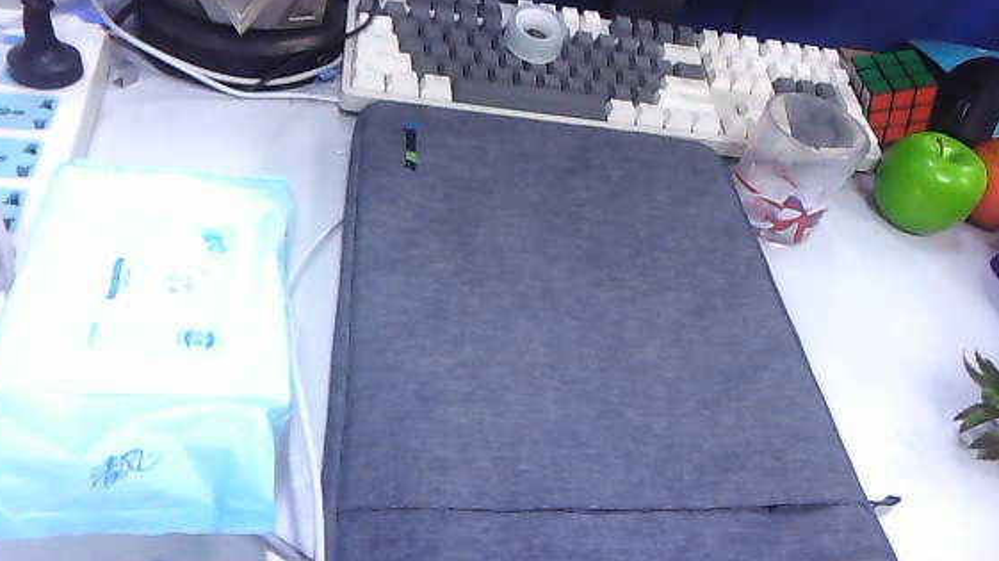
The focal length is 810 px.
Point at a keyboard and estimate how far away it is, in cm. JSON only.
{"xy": [430, 45], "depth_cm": 60.8}
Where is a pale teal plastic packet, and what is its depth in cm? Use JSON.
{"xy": [134, 383], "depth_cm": 33.3}
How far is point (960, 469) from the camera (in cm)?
49.0
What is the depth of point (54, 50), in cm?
47.9
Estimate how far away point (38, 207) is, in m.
0.391
